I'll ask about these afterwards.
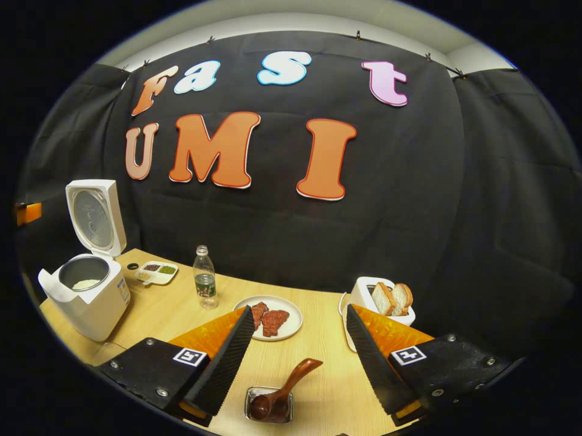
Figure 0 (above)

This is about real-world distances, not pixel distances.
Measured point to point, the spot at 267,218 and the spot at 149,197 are 55.2 centimetres apart.
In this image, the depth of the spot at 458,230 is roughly 53.1 centimetres.
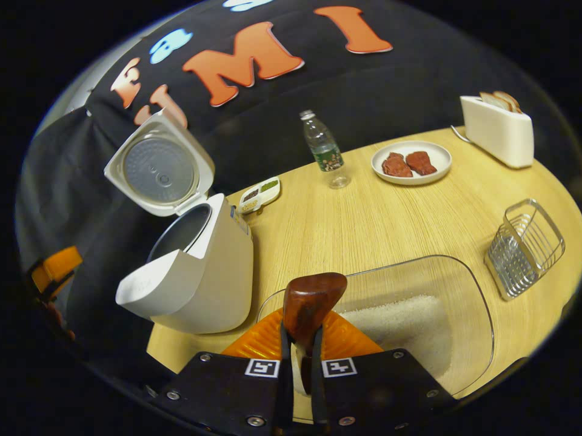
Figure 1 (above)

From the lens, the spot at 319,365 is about 6.3 centimetres away.
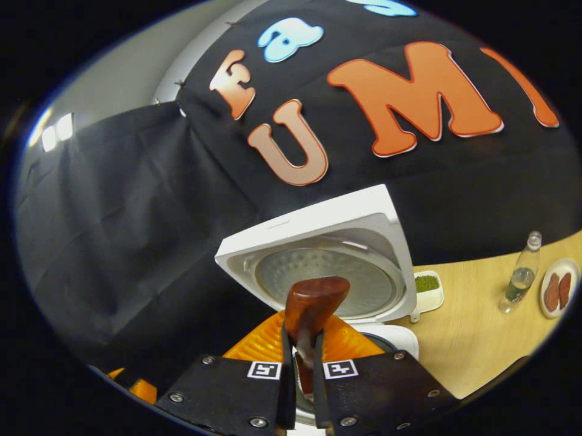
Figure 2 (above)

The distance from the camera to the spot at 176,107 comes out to 53.0 centimetres.
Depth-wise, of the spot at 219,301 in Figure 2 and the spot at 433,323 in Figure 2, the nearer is the spot at 433,323 in Figure 2.
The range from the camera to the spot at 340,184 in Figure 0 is 60.9 centimetres.
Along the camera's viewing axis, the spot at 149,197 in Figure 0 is 67.3 centimetres out.
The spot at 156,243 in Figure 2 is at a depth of 71.1 centimetres.
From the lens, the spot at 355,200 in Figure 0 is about 61.4 centimetres away.
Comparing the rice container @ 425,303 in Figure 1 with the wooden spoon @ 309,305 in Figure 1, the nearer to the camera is the wooden spoon.
